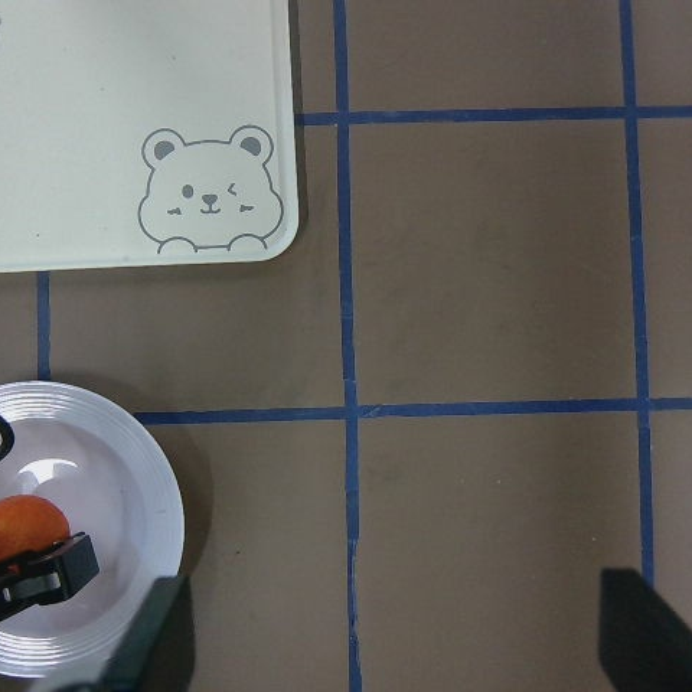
Question: How far away from the fingertips is the orange? Round it. Tell me briefly.
Answer: The distance from the fingertips to the orange is 16 in.

Question: To grab the plate @ x=84, y=454, do I steer left or right? Tell me briefly.
Answer: In the photo, the plate @ x=84, y=454 is found to the left of the gripper.

Question: Tell me the along-axis distance from the gripper's tips to the plate @ x=84, y=454. Round it. Tell me briefly.
Answer: To be level with the plate @ x=84, y=454, the gripper must still advance 14 in.

